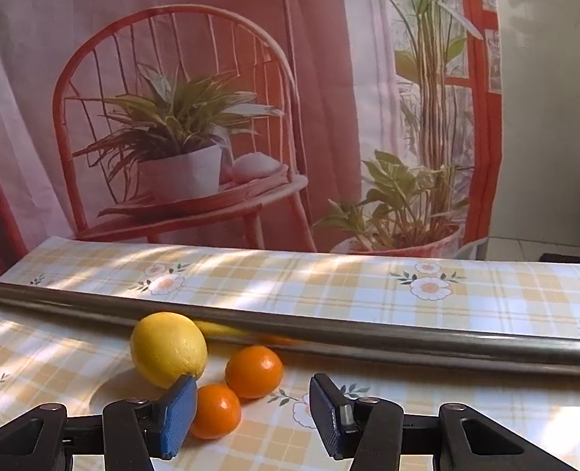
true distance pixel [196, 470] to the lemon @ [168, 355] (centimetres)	8.1
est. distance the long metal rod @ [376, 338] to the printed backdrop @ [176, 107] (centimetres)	50.0
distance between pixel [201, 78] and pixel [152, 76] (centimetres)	7.9
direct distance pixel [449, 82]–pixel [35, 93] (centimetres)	76.4
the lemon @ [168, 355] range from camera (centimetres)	25.0
